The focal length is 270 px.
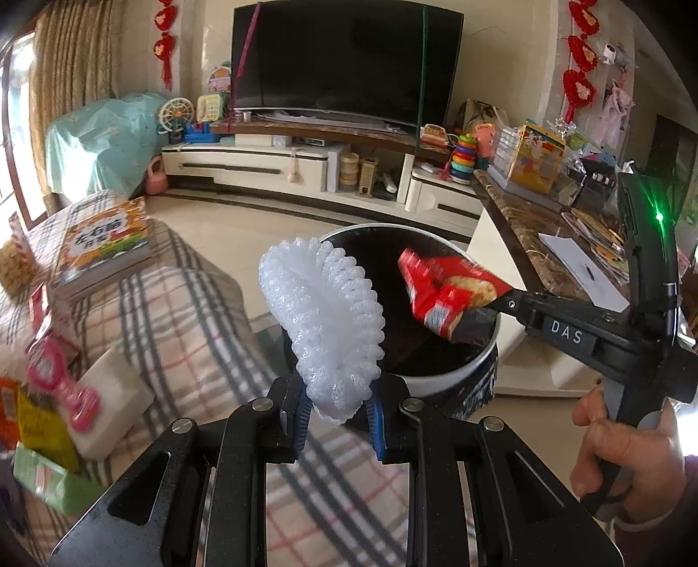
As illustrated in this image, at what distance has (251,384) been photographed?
0.561ft

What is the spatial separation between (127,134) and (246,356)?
72.05 inches

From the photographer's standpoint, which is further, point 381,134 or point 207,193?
point 207,193

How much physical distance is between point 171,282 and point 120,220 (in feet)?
0.624

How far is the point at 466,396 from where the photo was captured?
0.181 meters

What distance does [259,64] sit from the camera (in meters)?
1.049

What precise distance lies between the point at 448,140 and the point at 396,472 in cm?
131.9

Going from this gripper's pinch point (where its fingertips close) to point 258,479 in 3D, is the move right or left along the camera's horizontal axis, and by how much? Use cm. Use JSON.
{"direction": "left", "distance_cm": 1.8}

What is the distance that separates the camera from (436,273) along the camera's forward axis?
17.7 centimetres

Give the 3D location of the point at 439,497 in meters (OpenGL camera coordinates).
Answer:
(0.021, -0.043, -0.040)

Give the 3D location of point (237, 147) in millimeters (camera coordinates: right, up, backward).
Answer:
(-528, 748, -1246)

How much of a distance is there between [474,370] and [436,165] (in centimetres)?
119.0

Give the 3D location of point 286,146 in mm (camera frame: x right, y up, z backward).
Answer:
(-251, 714, -1231)

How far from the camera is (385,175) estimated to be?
4.489ft

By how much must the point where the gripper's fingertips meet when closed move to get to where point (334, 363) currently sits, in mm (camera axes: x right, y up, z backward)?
(0, 7, 38)

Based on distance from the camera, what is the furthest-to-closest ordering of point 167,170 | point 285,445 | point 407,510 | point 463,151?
point 167,170 > point 463,151 > point 407,510 > point 285,445

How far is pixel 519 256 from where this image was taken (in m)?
0.485

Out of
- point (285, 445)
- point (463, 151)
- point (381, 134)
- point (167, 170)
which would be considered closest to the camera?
point (285, 445)

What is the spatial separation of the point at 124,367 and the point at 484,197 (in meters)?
0.914

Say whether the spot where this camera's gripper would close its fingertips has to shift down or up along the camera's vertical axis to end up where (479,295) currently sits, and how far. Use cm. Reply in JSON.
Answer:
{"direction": "up", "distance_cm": 2.9}

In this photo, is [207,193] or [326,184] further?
[207,193]

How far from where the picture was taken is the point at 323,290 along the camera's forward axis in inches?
4.67

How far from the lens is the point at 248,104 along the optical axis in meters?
1.220

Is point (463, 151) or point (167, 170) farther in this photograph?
point (167, 170)

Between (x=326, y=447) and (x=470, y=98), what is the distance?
1.593m

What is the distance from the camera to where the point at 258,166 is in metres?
1.277

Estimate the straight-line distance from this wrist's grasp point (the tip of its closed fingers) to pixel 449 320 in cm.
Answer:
7.7
